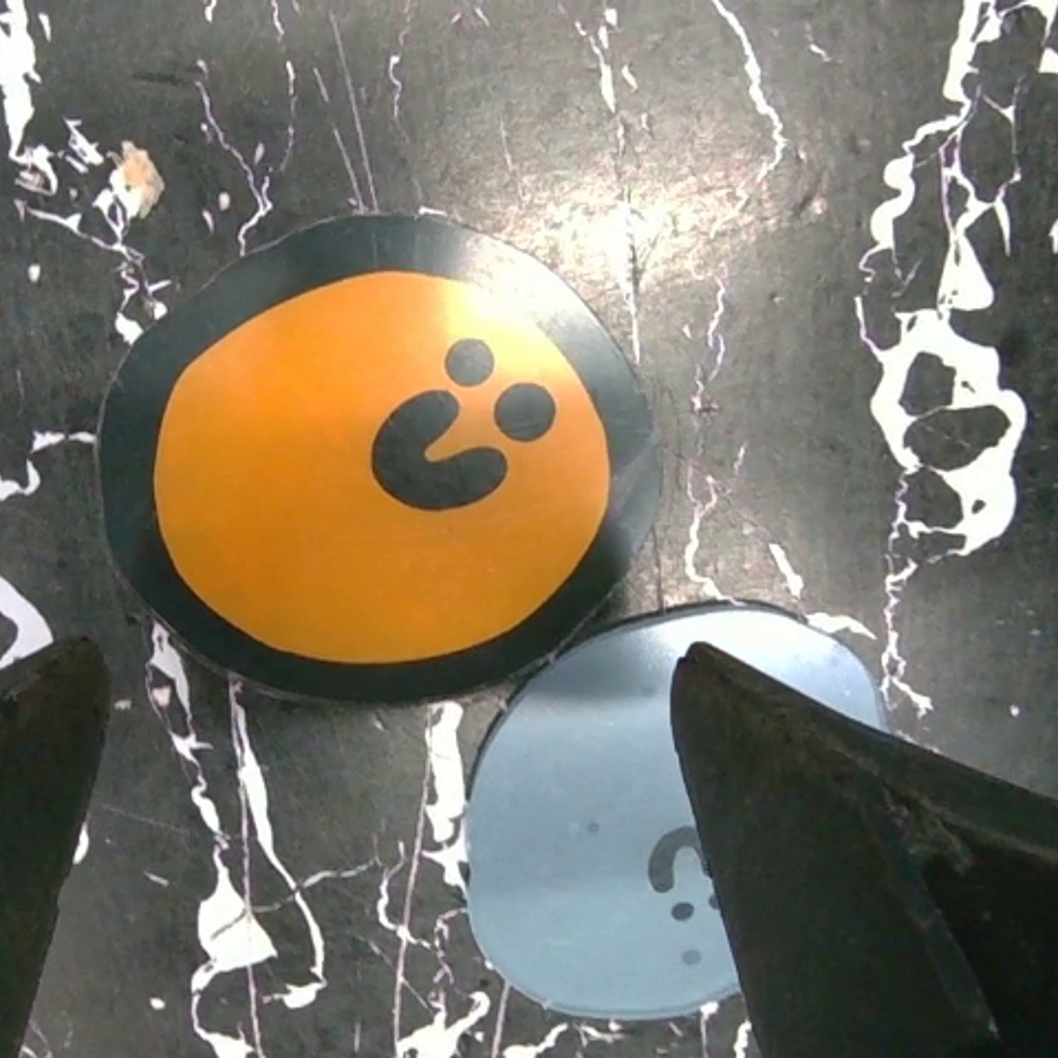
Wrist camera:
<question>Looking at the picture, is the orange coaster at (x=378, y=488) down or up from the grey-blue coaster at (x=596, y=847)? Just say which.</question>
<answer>Up.</answer>
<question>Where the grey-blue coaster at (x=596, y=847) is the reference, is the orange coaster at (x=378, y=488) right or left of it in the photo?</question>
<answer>Left.</answer>
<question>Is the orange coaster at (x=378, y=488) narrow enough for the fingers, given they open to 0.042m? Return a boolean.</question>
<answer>False</answer>
